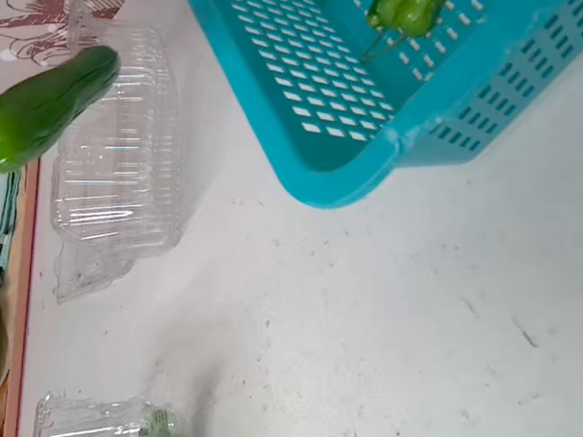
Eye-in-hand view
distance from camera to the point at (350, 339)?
It's about 30.2 cm away.
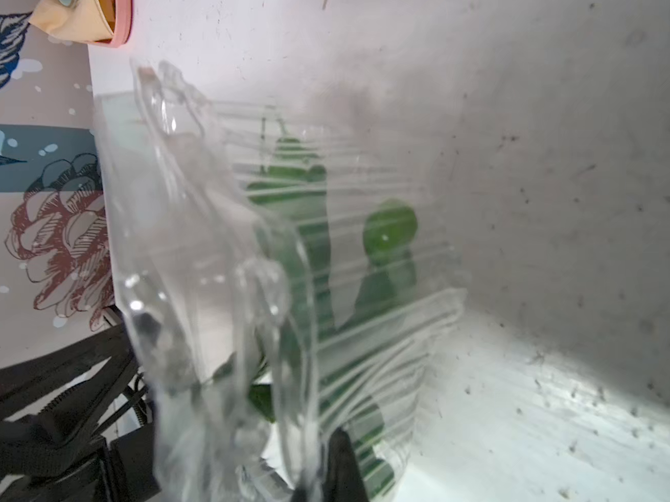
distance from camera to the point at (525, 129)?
It's about 11.6 cm away.
